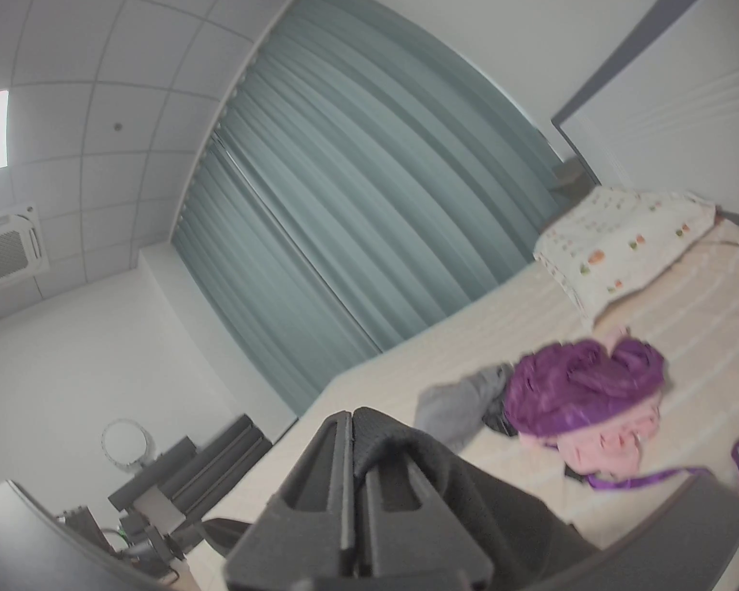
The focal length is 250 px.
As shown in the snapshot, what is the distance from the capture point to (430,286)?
159.2cm

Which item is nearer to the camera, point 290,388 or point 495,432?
point 495,432

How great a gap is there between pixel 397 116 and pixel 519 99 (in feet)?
2.29

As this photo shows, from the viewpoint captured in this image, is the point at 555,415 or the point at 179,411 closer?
the point at 555,415

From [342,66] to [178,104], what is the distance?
4.433 feet

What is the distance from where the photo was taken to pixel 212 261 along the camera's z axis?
238.9 centimetres

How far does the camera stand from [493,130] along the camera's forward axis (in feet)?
3.81

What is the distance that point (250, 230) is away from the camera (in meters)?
2.02

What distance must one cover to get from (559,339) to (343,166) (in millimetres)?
1517

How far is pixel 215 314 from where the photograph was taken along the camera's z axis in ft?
8.72

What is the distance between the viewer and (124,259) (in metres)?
2.16

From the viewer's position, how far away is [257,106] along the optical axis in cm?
156.9

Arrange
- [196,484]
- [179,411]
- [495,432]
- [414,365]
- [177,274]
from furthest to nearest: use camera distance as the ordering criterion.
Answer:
[177,274], [179,411], [196,484], [414,365], [495,432]

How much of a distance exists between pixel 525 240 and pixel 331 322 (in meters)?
1.50

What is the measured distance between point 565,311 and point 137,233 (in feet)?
11.66

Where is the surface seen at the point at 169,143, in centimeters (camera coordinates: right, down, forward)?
(-175.8, -134.8, 156.5)

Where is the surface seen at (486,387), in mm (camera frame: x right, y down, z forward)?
(253, 198, 496)

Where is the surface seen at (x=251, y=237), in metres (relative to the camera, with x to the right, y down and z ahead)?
(-1.052, -0.516, 2.041)

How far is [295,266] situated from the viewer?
1955mm

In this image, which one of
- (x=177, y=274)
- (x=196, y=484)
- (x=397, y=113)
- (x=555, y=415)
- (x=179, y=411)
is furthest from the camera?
(x=177, y=274)

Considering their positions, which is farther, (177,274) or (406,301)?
(177,274)

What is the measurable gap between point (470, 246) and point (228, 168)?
2.11m

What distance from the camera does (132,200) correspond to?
5.568 feet
